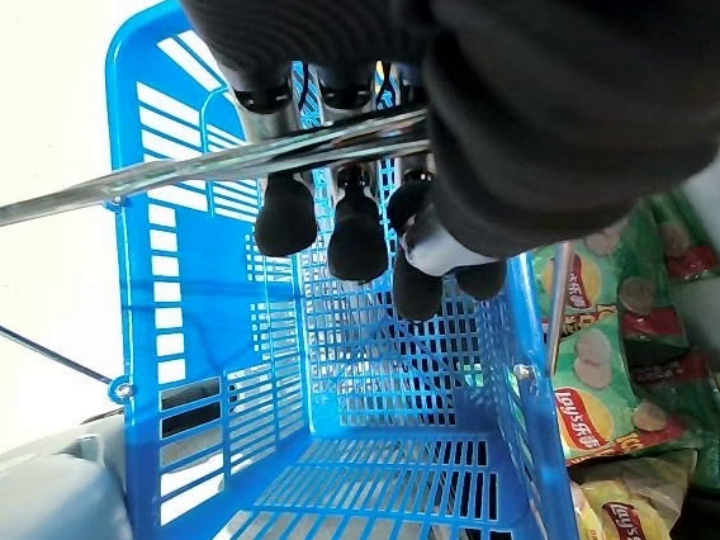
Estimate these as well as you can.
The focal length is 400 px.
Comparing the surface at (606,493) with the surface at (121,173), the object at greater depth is the surface at (606,493).
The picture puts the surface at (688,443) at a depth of 440 millimeters.
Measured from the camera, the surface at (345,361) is 430 millimeters away.
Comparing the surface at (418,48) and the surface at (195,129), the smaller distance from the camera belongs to the surface at (418,48).
